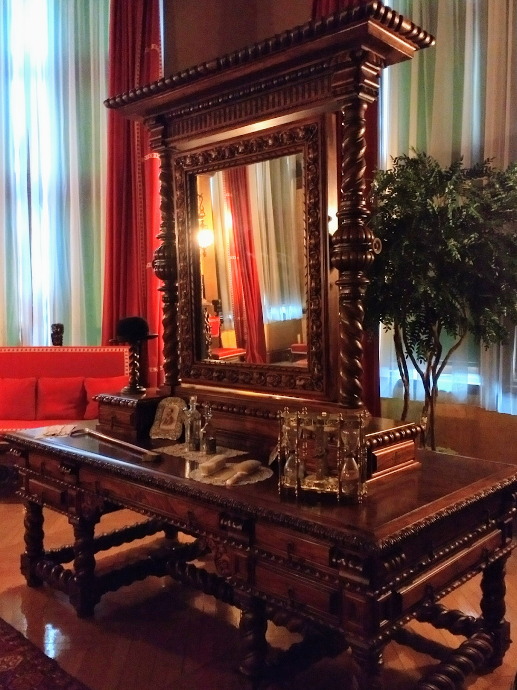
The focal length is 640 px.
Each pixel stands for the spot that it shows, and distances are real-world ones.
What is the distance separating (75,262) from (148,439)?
2955mm

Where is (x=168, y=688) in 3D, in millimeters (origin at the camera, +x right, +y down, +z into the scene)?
(-300, 1145, 2171)

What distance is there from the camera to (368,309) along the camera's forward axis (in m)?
3.19

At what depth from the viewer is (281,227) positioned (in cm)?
228

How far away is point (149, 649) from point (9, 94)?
170 inches

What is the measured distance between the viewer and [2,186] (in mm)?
5069

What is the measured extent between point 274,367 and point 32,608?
1.48m

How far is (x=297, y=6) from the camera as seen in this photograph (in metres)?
4.52

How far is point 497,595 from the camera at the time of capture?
7.16ft

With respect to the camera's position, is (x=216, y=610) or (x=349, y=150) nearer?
(x=349, y=150)

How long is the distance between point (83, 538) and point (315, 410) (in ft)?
3.70

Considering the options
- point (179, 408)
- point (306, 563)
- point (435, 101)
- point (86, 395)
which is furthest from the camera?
point (86, 395)

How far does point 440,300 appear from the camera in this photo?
3.02 m

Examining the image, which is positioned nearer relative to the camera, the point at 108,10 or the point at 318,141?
the point at 318,141

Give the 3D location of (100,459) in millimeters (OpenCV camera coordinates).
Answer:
(-554, 400, 2274)

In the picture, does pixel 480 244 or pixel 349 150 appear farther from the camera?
pixel 480 244

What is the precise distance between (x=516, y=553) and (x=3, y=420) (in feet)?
10.9

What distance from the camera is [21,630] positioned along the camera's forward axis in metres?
2.55

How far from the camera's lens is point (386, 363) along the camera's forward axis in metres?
4.12

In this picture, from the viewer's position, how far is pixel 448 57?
3.72 metres

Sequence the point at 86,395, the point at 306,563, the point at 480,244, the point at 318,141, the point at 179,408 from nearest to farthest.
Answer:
1. the point at 306,563
2. the point at 318,141
3. the point at 179,408
4. the point at 480,244
5. the point at 86,395

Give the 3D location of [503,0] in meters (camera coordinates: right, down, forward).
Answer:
(1.35, -1.89, 3.49)

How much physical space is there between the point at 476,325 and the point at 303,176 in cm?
144
